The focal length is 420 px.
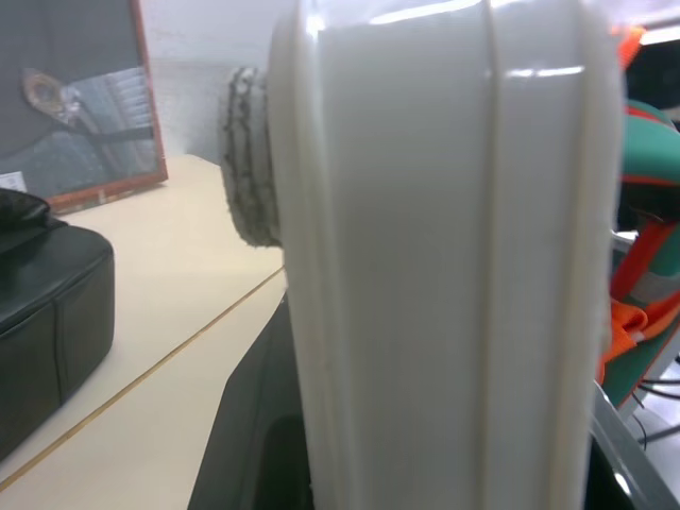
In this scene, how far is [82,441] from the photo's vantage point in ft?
1.002

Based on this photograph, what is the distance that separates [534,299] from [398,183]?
0.025m

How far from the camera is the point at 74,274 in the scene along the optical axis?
30.8cm

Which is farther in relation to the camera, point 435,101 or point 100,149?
point 100,149

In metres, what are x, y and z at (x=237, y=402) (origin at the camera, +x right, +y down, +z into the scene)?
(-0.015, 0.022, 0.063)

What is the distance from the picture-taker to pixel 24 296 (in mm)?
275

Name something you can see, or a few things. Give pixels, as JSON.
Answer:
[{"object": "box", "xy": [447, 266]}]

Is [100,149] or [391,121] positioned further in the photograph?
[100,149]

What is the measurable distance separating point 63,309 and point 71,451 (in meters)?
0.102

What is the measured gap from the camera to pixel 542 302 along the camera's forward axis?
0.188 feet

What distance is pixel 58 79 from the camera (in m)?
0.503

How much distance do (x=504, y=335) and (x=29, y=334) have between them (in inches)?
12.68

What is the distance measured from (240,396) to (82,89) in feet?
1.991

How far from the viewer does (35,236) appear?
0.326 m

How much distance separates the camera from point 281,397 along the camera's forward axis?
6.2cm

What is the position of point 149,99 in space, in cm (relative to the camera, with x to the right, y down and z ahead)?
(-27.3, -22.6, 59.8)

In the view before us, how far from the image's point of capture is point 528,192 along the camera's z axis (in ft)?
0.174

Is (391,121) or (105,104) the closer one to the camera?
(391,121)
